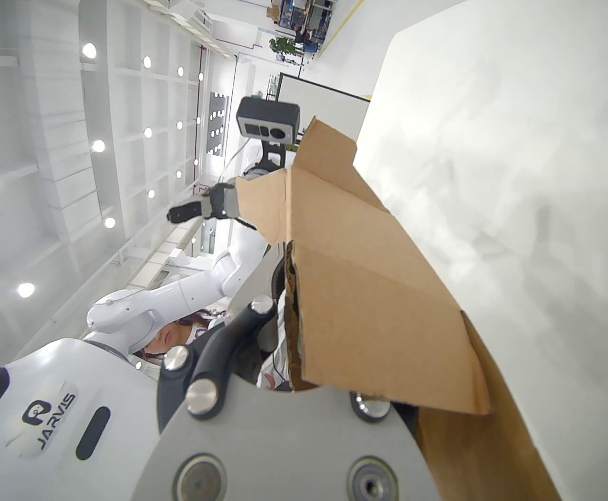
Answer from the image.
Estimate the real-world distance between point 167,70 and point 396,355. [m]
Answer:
6.444 meters
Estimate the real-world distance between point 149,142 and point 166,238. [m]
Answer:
2.279 meters
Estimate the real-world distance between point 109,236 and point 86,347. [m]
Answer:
5.204 meters
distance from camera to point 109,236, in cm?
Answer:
430.4 centimeters
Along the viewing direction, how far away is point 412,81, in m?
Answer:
0.354 meters
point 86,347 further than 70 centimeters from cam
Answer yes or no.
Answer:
no
